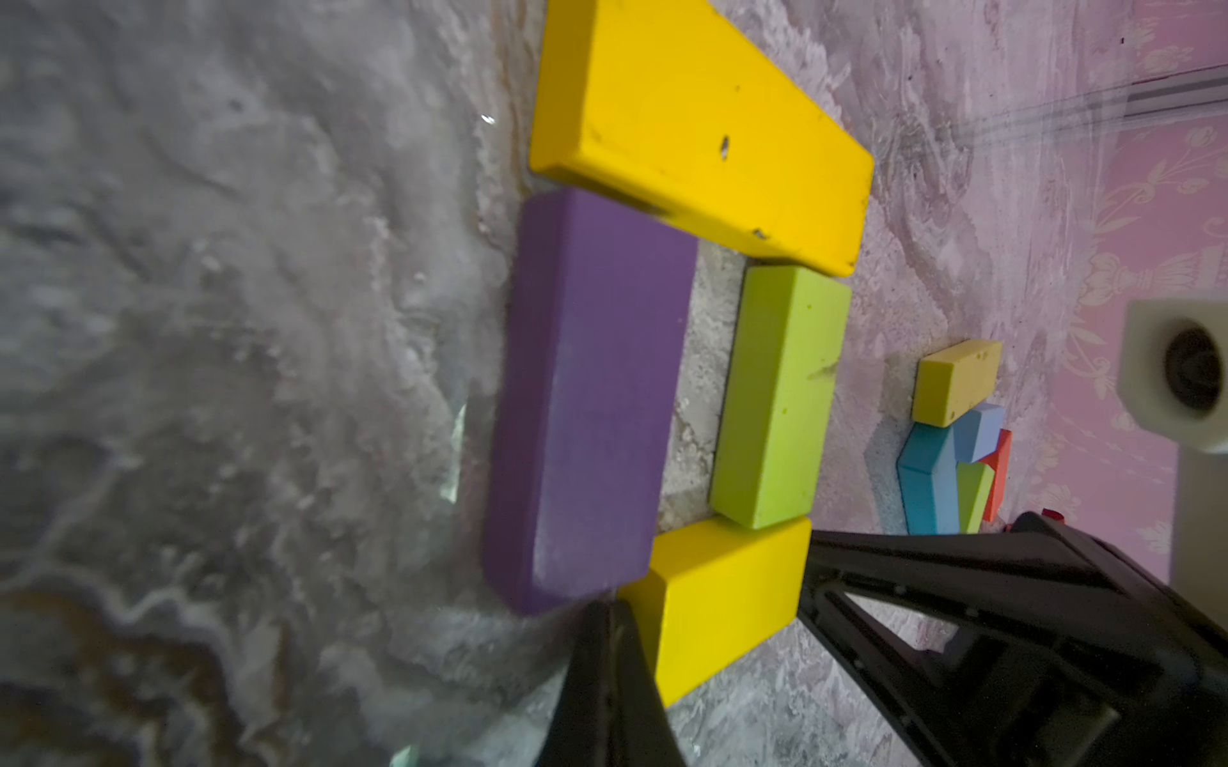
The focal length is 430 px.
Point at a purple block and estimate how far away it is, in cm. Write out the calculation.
Pixel: (603, 278)
Endpoints: (559, 604), (613, 202)
Size in pixels = sqrt((613 - 559)^2 + (604 - 202)^2) = 406 px
True size ≈ 6.0 cm
Distance = focal length * true size / size in pixels = 430 * 6.0 / 406 = 6.4 cm
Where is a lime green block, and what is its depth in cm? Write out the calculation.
Pixel: (795, 305)
Endpoints: (753, 528), (802, 267)
Size in pixels = sqrt((802 - 753)^2 + (528 - 267)^2) = 266 px
True size ≈ 5.9 cm
Distance = focal length * true size / size in pixels = 430 * 5.9 / 266 = 9.5 cm
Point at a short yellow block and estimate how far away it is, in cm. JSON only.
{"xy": [957, 374], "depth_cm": 19.9}
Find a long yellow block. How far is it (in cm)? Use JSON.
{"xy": [671, 121], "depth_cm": 6.8}
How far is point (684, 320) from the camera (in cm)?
7.8
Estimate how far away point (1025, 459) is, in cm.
48.9
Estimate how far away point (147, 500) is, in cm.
4.9
